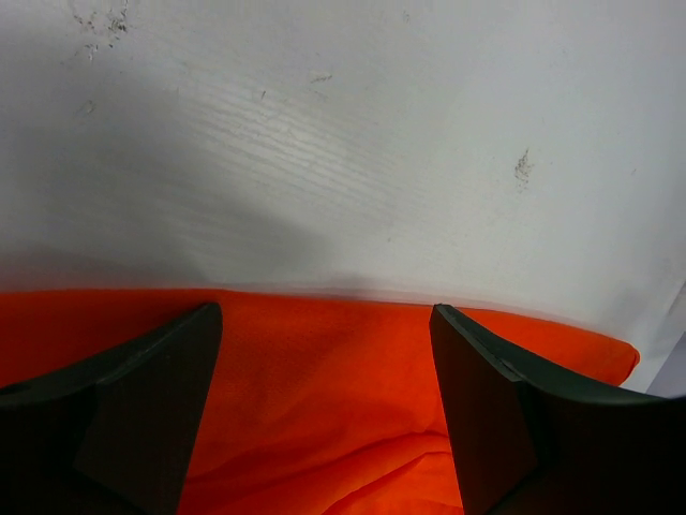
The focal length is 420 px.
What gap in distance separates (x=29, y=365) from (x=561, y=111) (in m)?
0.25

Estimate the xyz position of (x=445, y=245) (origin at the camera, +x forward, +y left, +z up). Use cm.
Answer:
(21.0, -5.3, 1.0)

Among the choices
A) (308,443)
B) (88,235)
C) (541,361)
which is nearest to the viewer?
(541,361)

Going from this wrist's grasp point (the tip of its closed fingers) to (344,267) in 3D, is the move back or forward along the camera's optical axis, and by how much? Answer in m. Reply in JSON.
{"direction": "forward", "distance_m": 0.028}

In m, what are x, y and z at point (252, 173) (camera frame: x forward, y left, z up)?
(0.137, 0.028, 0.030)

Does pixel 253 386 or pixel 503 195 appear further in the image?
pixel 503 195

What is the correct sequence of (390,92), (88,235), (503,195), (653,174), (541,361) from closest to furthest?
1. (541,361)
2. (88,235)
3. (390,92)
4. (503,195)
5. (653,174)

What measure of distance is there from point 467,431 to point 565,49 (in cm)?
19.0

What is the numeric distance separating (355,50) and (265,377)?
12.4 centimetres

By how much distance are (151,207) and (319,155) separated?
0.193 feet

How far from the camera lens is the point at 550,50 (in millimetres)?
194

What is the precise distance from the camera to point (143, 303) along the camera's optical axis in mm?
132

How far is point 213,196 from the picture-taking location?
0.436 ft

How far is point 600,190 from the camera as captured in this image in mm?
282

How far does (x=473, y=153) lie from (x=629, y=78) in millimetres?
133

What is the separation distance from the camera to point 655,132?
292 millimetres

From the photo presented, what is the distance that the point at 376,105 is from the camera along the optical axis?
0.502 feet

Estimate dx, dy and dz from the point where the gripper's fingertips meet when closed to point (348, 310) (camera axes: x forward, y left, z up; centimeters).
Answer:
(3.5, -1.0, -0.3)

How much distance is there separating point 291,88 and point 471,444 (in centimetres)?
11.4

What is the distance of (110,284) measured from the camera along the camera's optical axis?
0.414 feet

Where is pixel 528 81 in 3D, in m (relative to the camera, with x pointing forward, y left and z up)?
(0.194, -0.089, 0.086)

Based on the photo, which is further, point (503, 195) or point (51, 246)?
point (503, 195)

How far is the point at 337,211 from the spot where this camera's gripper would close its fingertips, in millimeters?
40

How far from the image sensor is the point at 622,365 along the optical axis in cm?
42.2

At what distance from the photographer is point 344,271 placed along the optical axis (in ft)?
0.59

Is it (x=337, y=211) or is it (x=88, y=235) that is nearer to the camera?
(x=88, y=235)

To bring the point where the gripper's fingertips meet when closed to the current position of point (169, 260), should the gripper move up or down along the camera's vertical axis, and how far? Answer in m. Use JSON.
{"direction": "up", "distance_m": 0.018}
